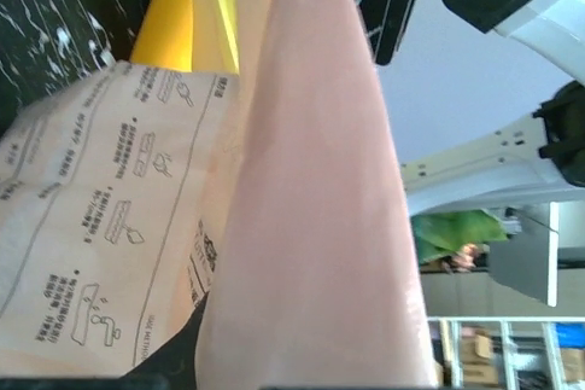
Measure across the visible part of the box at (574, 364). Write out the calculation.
True size ≈ 18.3 cm
Edges: (572, 349), (576, 380)
Apparent size = √((576 − 572)² + (380 − 349)²) = 31 px
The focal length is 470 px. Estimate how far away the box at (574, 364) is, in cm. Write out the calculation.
Distance = focal length × true size / apparent size = 470 × 18.3 / 31 = 277.5 cm
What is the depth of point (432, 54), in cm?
76.8
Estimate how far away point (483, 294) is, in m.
2.725
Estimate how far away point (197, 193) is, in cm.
19.9
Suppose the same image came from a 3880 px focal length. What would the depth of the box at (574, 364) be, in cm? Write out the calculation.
Distance = focal length × true size / apparent size = 3880 × 18.3 / 31 = 2290.5 cm
